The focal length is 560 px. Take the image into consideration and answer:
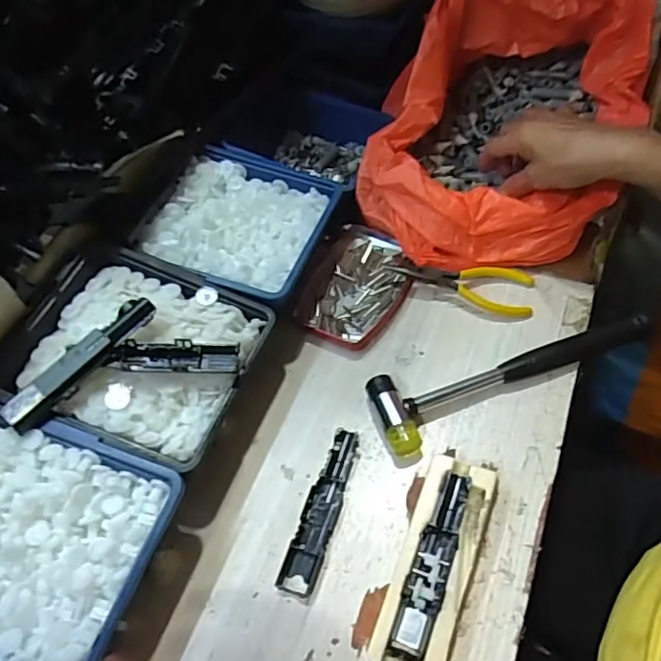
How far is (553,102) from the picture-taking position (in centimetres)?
55.3

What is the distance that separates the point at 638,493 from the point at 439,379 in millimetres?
221

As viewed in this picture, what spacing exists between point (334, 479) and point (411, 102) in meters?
0.326

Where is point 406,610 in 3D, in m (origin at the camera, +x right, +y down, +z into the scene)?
(0.045, 0.168, 0.333)

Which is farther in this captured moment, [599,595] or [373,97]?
[373,97]

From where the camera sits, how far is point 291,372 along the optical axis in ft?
1.533

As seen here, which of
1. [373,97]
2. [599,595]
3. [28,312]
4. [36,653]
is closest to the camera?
[36,653]

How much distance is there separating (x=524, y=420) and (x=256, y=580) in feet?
0.737

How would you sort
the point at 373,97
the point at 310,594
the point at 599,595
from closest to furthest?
the point at 310,594 < the point at 599,595 < the point at 373,97

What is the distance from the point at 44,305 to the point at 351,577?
296 millimetres

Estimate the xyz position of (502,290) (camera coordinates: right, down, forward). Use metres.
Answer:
(0.150, -0.034, 0.489)

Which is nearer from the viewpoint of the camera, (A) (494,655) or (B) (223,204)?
(A) (494,655)

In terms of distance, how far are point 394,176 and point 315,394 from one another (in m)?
0.197

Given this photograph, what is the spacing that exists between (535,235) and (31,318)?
40.6cm

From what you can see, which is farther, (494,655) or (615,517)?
(615,517)

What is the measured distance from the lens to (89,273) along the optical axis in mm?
444

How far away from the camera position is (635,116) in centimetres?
48.3

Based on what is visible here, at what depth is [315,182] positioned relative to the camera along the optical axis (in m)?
0.516

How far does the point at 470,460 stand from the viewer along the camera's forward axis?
16.13 inches

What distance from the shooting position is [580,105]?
534 millimetres

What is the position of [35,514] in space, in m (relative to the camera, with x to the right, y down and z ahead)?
(-0.184, 0.115, 0.354)

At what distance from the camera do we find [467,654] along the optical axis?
33.8 centimetres

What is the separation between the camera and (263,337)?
0.432 metres
